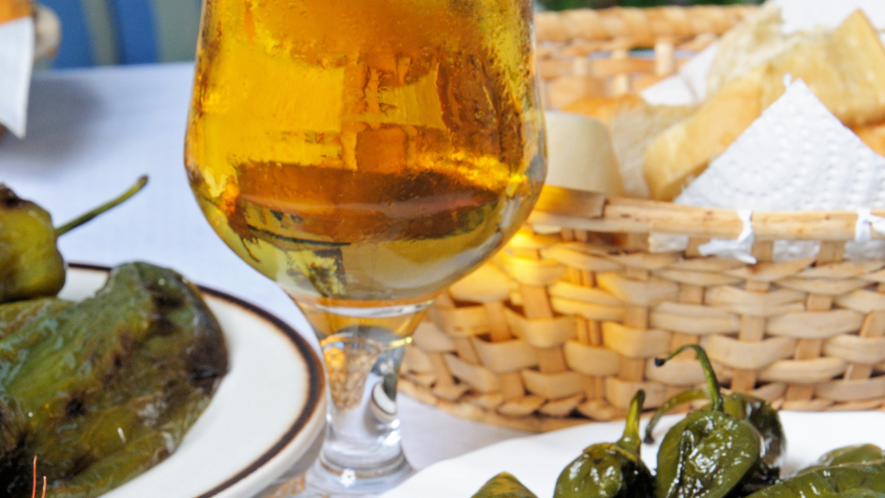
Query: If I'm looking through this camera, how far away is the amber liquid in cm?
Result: About 44 cm.
